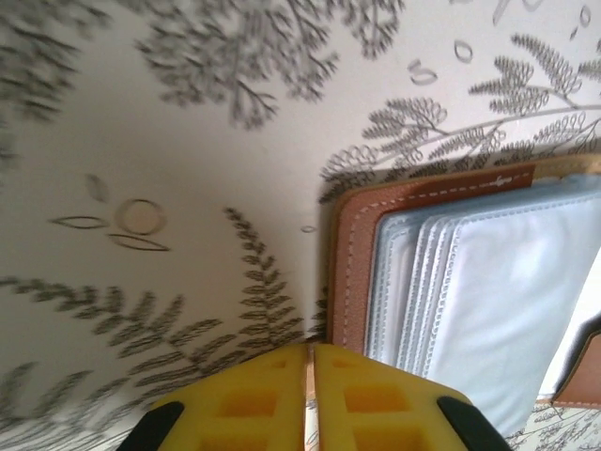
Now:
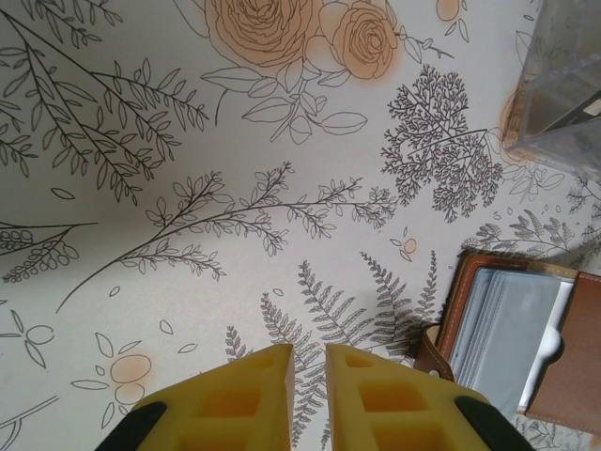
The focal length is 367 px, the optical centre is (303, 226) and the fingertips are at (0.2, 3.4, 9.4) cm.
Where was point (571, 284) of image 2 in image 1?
out of view
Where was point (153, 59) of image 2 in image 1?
out of view
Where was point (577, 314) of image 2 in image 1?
out of view
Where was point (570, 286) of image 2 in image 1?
out of view
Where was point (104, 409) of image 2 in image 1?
out of view
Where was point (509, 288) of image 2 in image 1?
[470, 248]
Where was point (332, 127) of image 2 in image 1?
out of view
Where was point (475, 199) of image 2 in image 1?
[327, 43]
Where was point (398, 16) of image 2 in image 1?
out of view
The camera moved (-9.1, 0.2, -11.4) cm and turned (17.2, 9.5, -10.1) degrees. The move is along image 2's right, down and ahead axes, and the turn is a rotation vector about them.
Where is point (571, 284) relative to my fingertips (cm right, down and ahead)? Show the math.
Match in image 1: out of view, so can't triangulate
Depth by eye ≈ 22.9 cm
Right of the camera ≈ 16.9 cm
Down from the camera ≈ 3.7 cm
Offset = (right, down, depth) - fingertips = (16.9, 3.7, 22.9) - (0.2, 3.4, 9.4) = (16.7, 0.3, 13.5) cm
Is that point where the fingertips would close? no
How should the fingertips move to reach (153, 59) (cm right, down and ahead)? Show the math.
Match in image 1: out of view, so can't triangulate
Depth by eye ≈ 10.5 cm
Right of the camera = (x - centre x) · depth / focal length = (153 - 303) · 10.5 / 367 = -4.3 cm
Down from the camera = (y - centre y) · depth / focal length = (59 - 226) · 10.5 / 367 = -4.8 cm
Offset = (right, down, depth) - fingertips = (-4.3, -4.8, 10.5) - (0.2, 3.4, 9.4) = (-4.5, -8.2, 1.1) cm
Is that point where the fingertips would close? no
